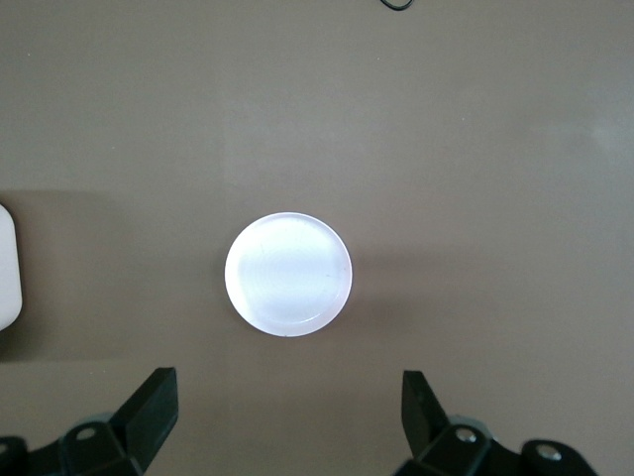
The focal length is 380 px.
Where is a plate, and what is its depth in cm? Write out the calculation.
Pixel: (289, 267)
Edges: (225, 274), (352, 274)
Span in the image = 352 - 225 = 127 px
Real span: about 18.6 cm
Depth = focal length * real span / span in the image = 380 * 18.6 / 127 = 55.7 cm
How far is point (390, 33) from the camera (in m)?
0.54
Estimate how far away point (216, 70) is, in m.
0.54
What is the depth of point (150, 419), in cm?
12.4
